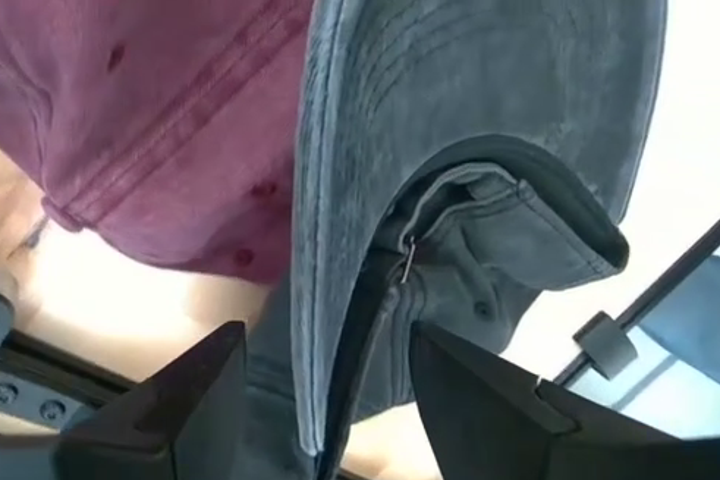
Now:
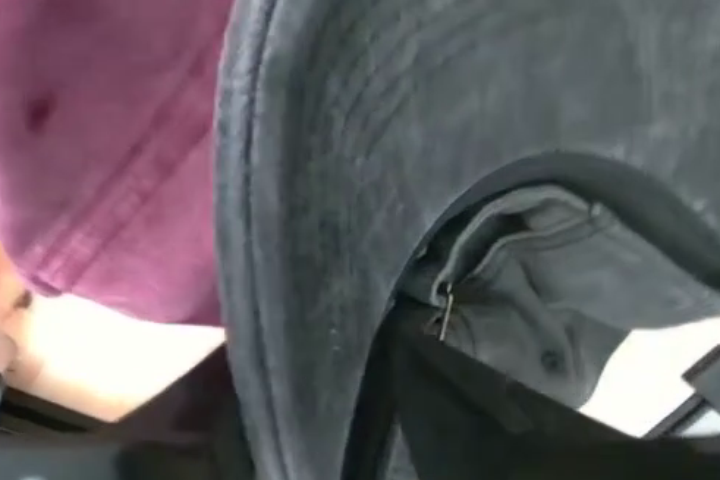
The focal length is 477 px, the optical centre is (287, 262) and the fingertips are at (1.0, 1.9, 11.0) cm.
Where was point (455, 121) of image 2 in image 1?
[430, 99]
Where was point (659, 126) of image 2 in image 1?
[568, 124]
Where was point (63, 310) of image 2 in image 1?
[68, 252]
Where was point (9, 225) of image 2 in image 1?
[62, 154]
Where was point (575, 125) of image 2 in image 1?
[512, 115]
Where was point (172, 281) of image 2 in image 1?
[196, 215]
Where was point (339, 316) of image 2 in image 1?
[348, 228]
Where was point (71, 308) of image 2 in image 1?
[76, 250]
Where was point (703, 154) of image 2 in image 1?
[596, 149]
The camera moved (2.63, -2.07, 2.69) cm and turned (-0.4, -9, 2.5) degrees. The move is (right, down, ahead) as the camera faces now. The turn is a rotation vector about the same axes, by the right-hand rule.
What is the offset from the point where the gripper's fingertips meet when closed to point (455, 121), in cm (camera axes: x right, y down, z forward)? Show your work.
Match in image 1: (430, 99)
Lens distortion: small
Corrected for the turn = (430, 99) rotated by (0.4, 9, -2.5) degrees = (509, 77)
Disparity in x = 509 − 455 = 54 px
Pixels from centre = 509 − 287 = 222 px
Depth = (focal length × move right − pixels from centre × move ahead) / disparity = (477 × 2.63 − 222 × 2.69) / 54 = (1254.51 − 597.18) / 54 = 657.33 / 54 = 12.2 cm
Right of the camera = (x − centre x) × depth / focal length = (455 − 287) × 12.2 / 477 = 4.3 cm
Down from the camera = (y − centre y) × depth / focal length = (121 − 262) × 12.2 / 477 = -3.6 cm
Offset = (right, down, depth) − fingertips = (4.3, -3.6, 12.2) − (1.0, 1.9, 11.0) = (3.3, -5.5, 1.2) cm
Between the fingers? no
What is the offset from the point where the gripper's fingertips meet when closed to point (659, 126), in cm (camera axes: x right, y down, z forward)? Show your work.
Match in image 1: (568, 124)
Lens distortion: small
Corrected for the turn = (568, 124) rotated by (0.4, 9, -2.5) degrees = (674, 89)
Disparity in y = 89 − 126 = -37 px
Pixels from centre = 89 − 262 = -173 px
Depth = (focal length × move down − pixels from centre × move ahead) / disparity = (477 × (-2.07) − (-173) × 2.69) / (-37) = (-987.39 − (-465.37)) / (-37) = -522.02 / (-37) = 14.1 cm
Right of the camera ≈ 11.2 cm
Down from the camera ≈ -4.1 cm
Offset = (right, down, depth) − fingertips = (11.2, -4.1, 14.1) − (1.0, 1.9, 11.0) = (10.2, -6.0, 3.1) cm
Between the fingers? no
